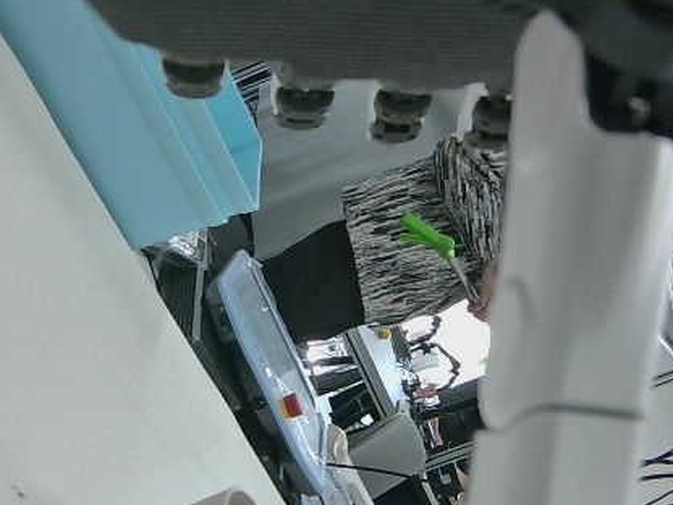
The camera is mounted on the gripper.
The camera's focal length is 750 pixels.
**Question:** Need depth of the point at [455, 18] from the camera.
[A] 85 millimeters [B] 159 millimeters
**Answer:** [A]

**Question:** Please determine how far apart the point at [245, 191] and the point at [170, 470] are.
[A] 243 millimeters [B] 121 millimeters
**Answer:** [A]

**Question:** Assess if the point at [215, 458] is at a larger distance from the camera than the point at [605, 311].
[A] Yes [B] No
**Answer:** [A]

**Question:** Give me the depth of the point at [613, 123].
[A] 118 millimeters [B] 74 millimeters [C] 188 millimeters
**Answer:** [B]

**Question:** Estimate the distance from the camera to the point at [245, 191].
[A] 661 millimeters [B] 1355 millimeters [C] 323 millimeters
**Answer:** [A]

**Question:** Distance of the point at [91, 206] from camera < 300 millimeters?
[A] No [B] Yes
**Answer:** [A]

